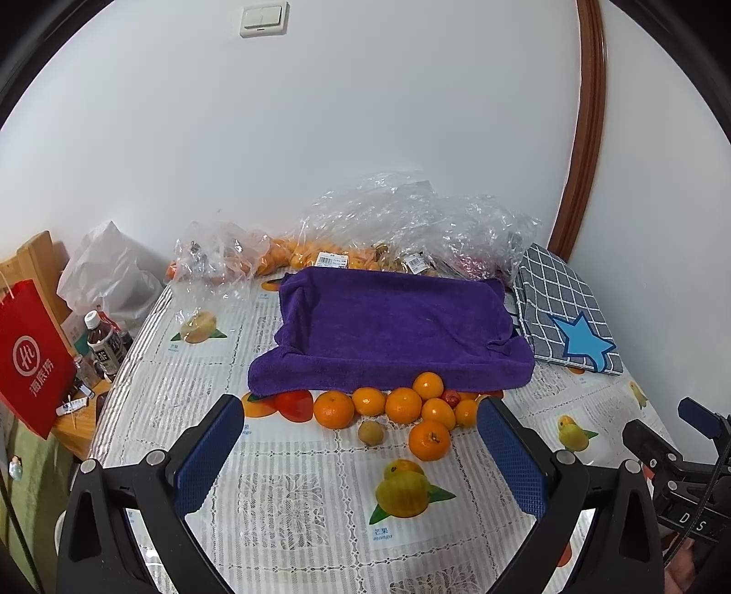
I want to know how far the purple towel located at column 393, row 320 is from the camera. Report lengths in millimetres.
Estimated at 421 mm.
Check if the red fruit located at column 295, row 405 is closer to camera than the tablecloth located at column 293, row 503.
No.
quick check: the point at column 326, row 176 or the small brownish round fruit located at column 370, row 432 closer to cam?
Closer: the small brownish round fruit located at column 370, row 432
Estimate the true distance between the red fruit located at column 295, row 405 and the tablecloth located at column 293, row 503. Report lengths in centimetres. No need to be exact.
~11 cm
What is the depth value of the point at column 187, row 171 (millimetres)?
It's 447 mm away.
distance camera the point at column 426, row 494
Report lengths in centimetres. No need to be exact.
The camera is 22 cm from the point at column 426, row 494.
